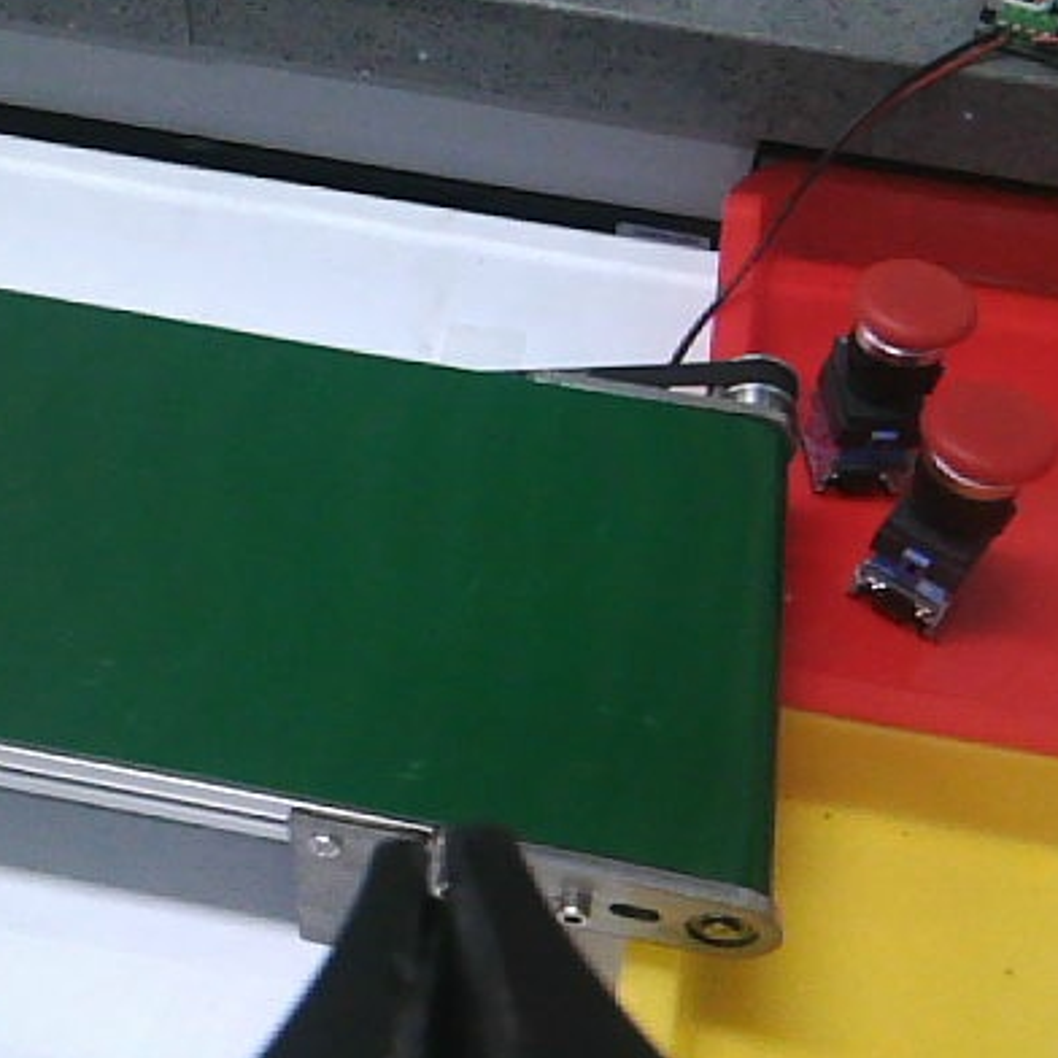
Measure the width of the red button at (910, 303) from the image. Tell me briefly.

Maybe 0.036 meters.

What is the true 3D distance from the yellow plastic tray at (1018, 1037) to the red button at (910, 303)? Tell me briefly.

Best guess: 0.212 meters.

